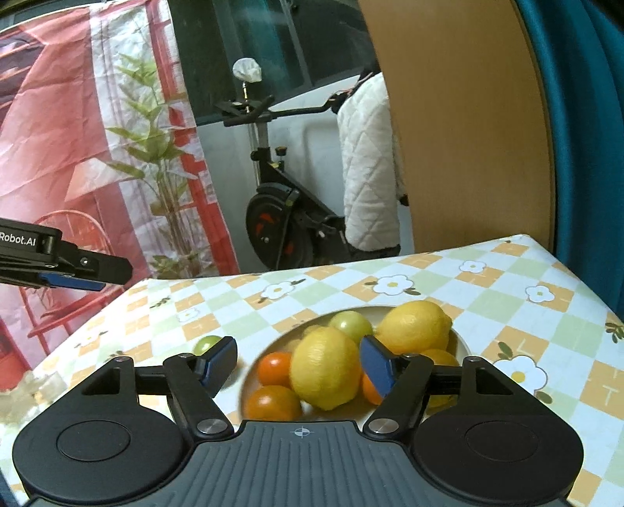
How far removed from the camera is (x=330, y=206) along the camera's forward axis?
1.455 meters

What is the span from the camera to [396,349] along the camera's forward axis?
21.6cm

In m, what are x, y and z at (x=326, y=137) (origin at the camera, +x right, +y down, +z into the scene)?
(0.115, -0.654, 1.292)

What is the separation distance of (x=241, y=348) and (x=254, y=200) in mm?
1163

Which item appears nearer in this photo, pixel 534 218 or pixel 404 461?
pixel 404 461

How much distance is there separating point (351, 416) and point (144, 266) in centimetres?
103.5

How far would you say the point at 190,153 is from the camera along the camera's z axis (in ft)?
3.465

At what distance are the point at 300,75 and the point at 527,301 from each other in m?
1.560

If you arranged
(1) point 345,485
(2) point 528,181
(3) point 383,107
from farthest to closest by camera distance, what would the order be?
(3) point 383,107
(2) point 528,181
(1) point 345,485

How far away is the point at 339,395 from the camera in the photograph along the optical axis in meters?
0.198

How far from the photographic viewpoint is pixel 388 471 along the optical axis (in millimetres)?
44

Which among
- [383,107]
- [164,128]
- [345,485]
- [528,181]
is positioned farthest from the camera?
[164,128]

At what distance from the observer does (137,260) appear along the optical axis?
0.981 meters

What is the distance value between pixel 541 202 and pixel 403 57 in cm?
36.0

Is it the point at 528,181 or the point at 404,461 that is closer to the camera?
the point at 404,461

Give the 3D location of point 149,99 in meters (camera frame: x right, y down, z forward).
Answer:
(-0.601, -0.685, 0.878)

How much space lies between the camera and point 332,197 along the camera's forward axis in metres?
1.427

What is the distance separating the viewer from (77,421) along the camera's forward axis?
0.153ft

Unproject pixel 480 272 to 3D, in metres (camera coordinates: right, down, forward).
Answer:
(0.239, -0.002, 0.340)

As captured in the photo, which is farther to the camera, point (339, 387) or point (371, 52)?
point (371, 52)

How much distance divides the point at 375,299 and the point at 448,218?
289 mm

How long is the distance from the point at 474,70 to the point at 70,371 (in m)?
0.846

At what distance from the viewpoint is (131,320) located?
0.481m
